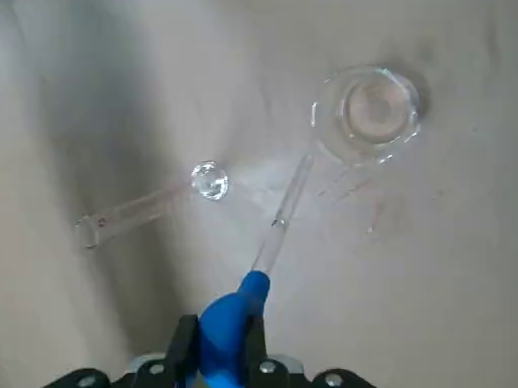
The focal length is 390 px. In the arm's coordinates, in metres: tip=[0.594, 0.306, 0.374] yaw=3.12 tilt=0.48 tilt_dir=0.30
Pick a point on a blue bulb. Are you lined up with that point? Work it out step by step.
Blue bulb: at (222, 333)
Going straight down, the gripper lands at: (373, 170)
Gap right in the picture: about 0.007 m, ignoring height (the point only appears left of the landing spot because of the viewpoint)
Gap up in the picture: about 0.009 m, ignoring height (the point only appears below the landing spot because of the viewpoint)
Picture right, in the arm's axes = (cos(yaw), sin(yaw)) = (cos(3.12), sin(3.12)) = (-1.000, 0.022)
Picture up, in the arm's axes = (-sin(yaw), cos(yaw)) = (-0.022, -1.000)
Move = gap right * picture right + gap up * picture up = 0.007 * (-1.000, 0.022) + 0.009 * (-0.022, -1.000) = (-0.007, -0.009) m
Target = tip + move = (0.594, 0.306) + (-0.007, -0.009) = (0.587, 0.297) m
Length of the move = sqrt((-0.007)^2 + (-0.009)^2) = 0.011 m
Lined up (within 0.02 m)? 0.011 < 0.02, so yes
